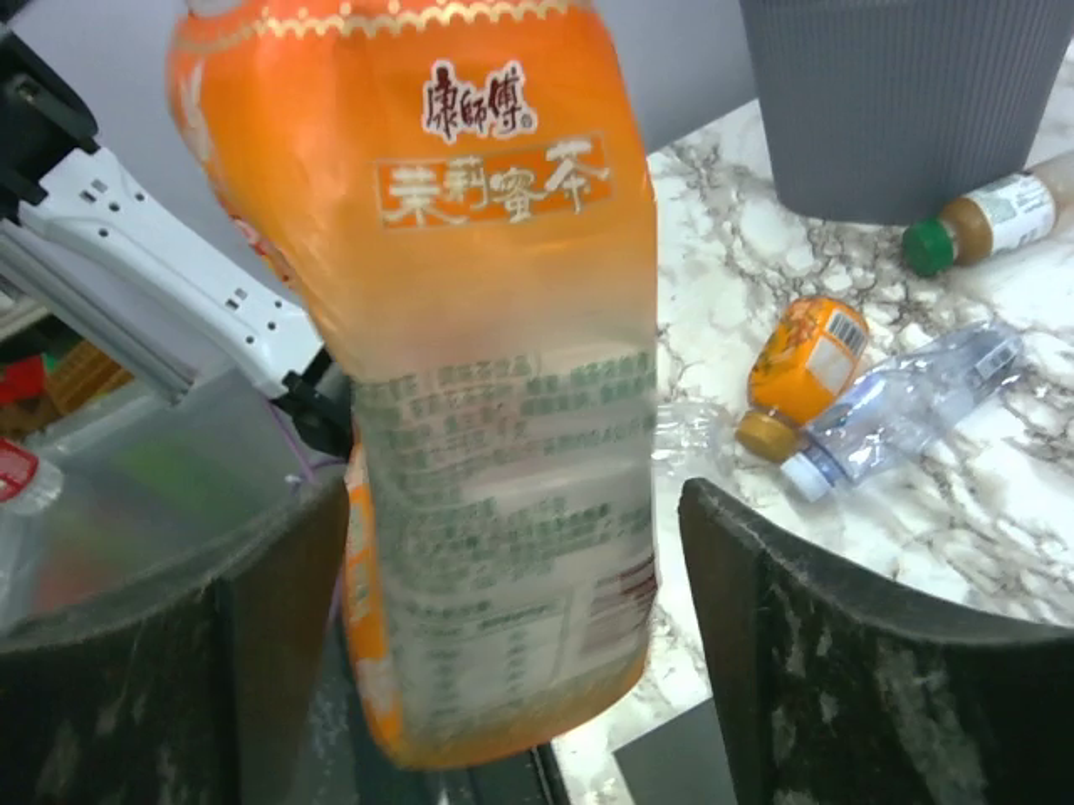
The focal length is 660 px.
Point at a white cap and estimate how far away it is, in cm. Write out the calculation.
Position in the image: (799, 470)
Edges: (788, 460), (824, 495)
Size in pixels = sqrt((824 - 788)**2 + (495 - 460)**2) = 50 px
Physical size ~ 3.2 cm
Depth = focal length * physical size / size in pixels = 660 * 3.2 / 50 = 42.2 cm
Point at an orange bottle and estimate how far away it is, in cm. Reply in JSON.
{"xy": [433, 158], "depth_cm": 9.7}
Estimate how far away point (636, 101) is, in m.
0.75
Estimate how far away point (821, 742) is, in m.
0.07
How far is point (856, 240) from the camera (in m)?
0.57
